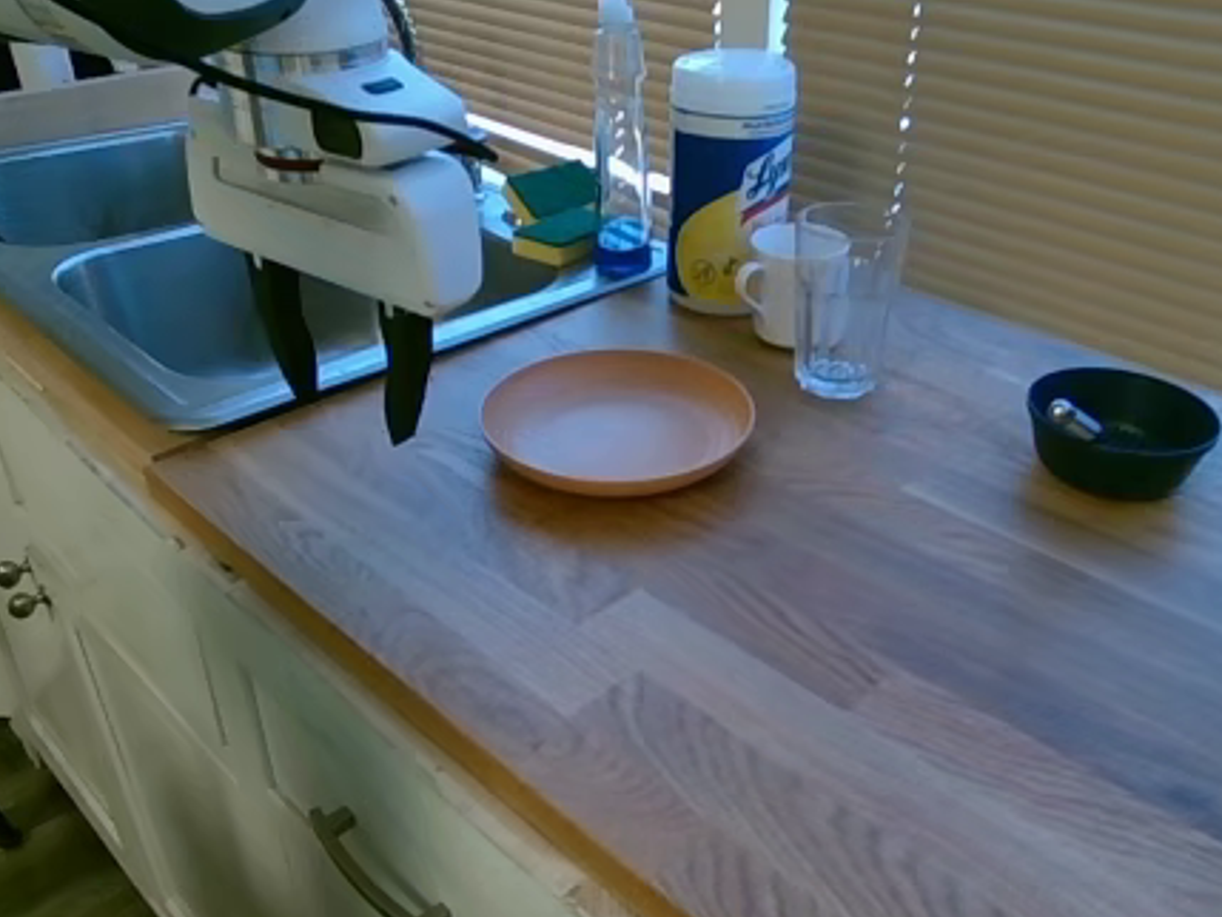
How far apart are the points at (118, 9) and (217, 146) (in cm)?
18.0
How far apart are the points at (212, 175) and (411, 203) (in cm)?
16.5
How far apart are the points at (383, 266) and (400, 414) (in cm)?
9.5
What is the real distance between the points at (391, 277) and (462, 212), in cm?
5.2
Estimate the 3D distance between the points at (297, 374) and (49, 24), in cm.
25.6
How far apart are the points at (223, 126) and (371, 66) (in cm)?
10.9
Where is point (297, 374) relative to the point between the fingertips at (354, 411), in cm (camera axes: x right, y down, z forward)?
-3.6, -2.3, 0.6
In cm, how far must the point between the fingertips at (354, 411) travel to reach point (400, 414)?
5.5
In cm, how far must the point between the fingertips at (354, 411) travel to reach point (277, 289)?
8.4
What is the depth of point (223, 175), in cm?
62.7
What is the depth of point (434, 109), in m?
0.54
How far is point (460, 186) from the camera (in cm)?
55.7
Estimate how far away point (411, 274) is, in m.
0.57
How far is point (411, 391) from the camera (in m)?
0.64
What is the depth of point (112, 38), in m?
0.45
